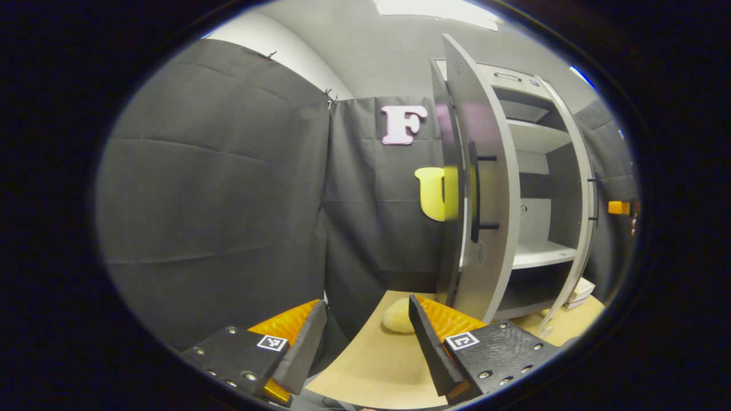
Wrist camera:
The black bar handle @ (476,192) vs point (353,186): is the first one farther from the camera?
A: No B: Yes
A

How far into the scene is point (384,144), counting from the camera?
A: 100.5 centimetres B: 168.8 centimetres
A

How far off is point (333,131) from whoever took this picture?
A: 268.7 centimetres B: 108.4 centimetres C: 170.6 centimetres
B

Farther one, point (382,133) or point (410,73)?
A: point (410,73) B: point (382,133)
A

